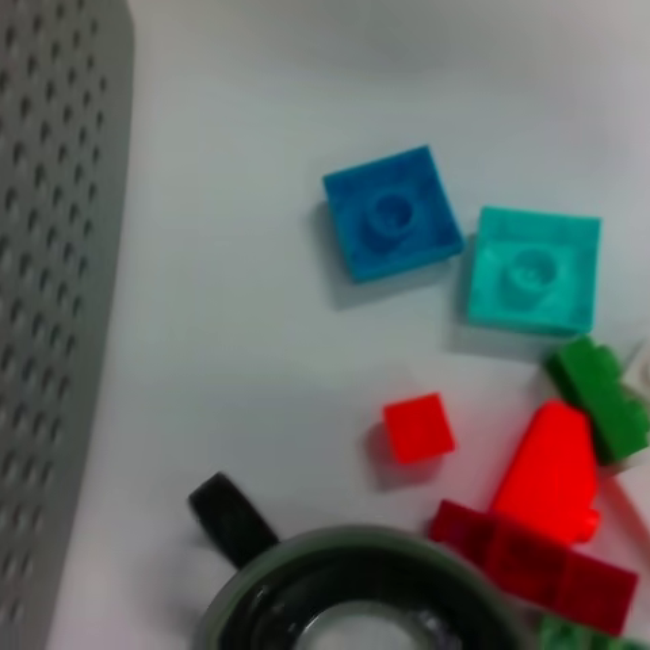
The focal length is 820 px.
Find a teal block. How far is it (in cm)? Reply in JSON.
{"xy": [535, 260], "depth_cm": 22.4}
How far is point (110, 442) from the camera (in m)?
0.227
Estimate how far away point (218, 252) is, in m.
0.239
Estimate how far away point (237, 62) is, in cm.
25.8
